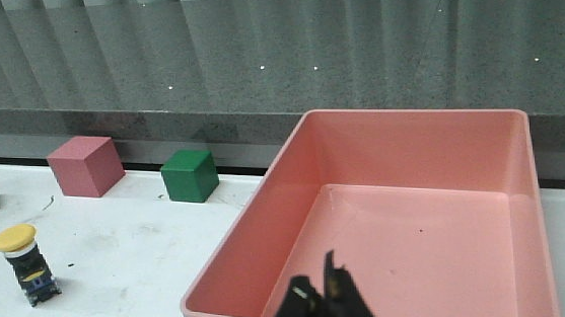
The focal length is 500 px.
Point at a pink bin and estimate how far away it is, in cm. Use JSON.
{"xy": [422, 200], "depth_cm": 57.3}
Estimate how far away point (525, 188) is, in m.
0.44
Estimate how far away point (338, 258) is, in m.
0.51
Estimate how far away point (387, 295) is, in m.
0.46
